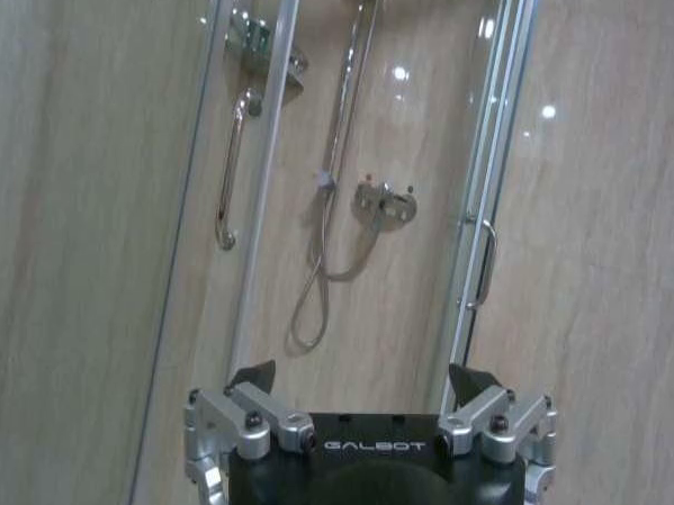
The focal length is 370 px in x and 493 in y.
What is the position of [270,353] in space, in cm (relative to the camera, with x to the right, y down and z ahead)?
(-21.1, 24.3, 117.6)

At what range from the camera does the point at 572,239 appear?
111.3 centimetres

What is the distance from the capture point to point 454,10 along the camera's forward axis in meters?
1.184

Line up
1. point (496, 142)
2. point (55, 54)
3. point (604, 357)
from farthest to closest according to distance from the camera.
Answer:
point (604, 357) → point (496, 142) → point (55, 54)

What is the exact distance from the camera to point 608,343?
1.084 m

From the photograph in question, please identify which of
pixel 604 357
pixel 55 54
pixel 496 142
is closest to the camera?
pixel 55 54

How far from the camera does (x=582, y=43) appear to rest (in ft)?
3.720

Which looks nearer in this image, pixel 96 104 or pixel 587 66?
pixel 96 104

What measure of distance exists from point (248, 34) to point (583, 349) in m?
1.238

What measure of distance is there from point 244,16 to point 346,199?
50.9 cm

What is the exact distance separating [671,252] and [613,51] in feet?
1.628

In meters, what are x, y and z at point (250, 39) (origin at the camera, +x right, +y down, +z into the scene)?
(-0.260, -0.480, 1.108)

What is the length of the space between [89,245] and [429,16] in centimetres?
108.6

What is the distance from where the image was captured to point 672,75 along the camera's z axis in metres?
1.096

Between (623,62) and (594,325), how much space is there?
622 mm

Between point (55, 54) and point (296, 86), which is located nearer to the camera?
point (55, 54)

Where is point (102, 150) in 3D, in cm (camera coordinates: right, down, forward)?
(-39.8, -13.0, 62.9)

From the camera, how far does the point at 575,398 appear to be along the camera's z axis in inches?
42.67

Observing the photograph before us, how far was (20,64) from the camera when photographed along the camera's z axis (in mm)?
555

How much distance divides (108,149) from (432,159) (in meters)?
0.891

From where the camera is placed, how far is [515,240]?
113.0 cm

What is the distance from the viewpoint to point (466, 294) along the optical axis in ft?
2.506

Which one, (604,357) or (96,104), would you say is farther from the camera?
(604,357)
